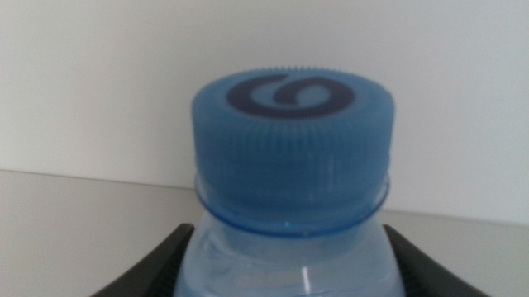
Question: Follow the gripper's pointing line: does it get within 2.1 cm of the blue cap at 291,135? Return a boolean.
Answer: False

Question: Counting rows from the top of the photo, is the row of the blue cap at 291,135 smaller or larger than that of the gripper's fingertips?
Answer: Smaller

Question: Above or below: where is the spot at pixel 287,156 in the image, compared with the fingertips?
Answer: Above

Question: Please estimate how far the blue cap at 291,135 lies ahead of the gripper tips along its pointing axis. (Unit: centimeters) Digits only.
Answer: 22.5

